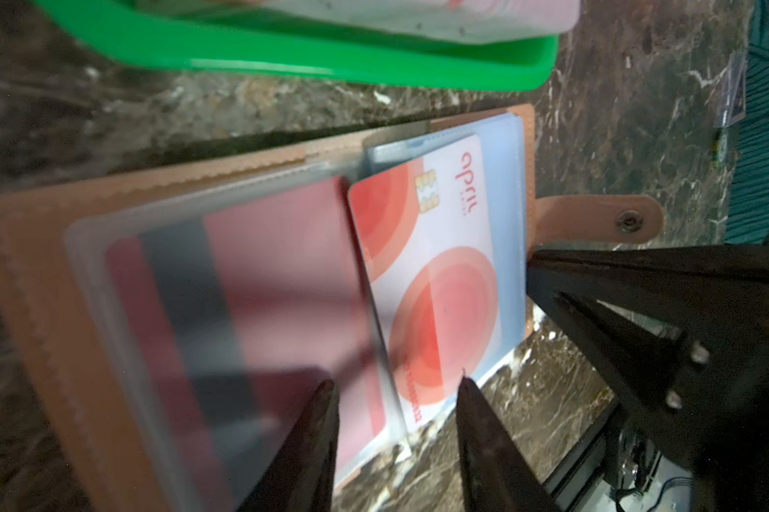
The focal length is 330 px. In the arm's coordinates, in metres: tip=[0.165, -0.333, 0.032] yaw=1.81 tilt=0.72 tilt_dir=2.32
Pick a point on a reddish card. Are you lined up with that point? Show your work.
Reddish card: at (278, 280)
Spot straight below the gripper: (372, 376)
Gap right in the image ≈ -0.028 m
Gap up in the image ≈ 0.035 m
Image right, in the arm's axes = (cos(yaw), sin(yaw)) = (cos(1.81), sin(1.81)) = (-0.237, 0.972)
Image up, in the arm's axes = (-sin(yaw), cos(yaw)) = (-0.972, -0.237)
Move = gap right · image right + gap up · image up = -0.028 · (-0.237, 0.972) + 0.035 · (-0.972, -0.237) = (-0.027, -0.036) m
Goal = tip + move = (0.165, -0.333) + (-0.027, -0.036) = (0.138, -0.369) m
Length of the move = √((-0.027)² + (-0.036)²) = 0.045 m
Lined up (within 0.02 m)? 0.045 ≥ 0.02, so no
